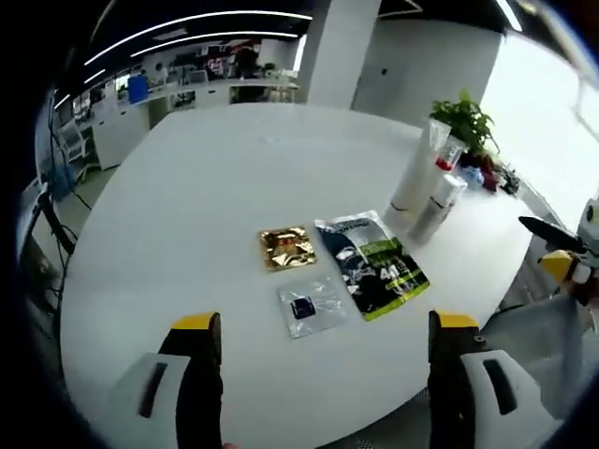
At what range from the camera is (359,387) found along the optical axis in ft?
0.482

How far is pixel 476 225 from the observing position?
41.2 cm

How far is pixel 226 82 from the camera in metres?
1.759

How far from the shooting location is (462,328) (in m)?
0.071

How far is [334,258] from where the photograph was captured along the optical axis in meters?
0.254

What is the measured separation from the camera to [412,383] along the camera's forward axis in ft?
0.494

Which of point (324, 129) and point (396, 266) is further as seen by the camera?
point (324, 129)

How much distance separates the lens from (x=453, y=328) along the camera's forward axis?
0.239 ft

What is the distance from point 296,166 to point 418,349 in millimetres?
391

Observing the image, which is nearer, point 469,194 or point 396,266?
point 396,266

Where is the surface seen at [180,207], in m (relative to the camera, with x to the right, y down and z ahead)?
(-0.227, -0.037, 0.264)

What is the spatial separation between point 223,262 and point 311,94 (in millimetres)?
2749

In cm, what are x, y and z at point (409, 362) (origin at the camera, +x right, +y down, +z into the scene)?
(10.2, 14.9, 16.9)

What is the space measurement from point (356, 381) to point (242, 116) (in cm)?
83.7

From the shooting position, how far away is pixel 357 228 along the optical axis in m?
0.302

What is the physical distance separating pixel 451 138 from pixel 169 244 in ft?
3.494

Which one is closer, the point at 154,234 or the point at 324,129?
the point at 154,234

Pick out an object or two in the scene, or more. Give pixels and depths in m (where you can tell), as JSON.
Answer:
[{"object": "table", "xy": [187, 206], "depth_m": 0.268}, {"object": "gold sachet", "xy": [286, 247], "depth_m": 0.255}, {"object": "dark green pouch", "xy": [372, 264], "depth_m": 0.256}, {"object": "bottles", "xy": [428, 192]}, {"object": "plant", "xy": [465, 120], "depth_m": 0.637}, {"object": "clear sachet", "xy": [312, 306]}]
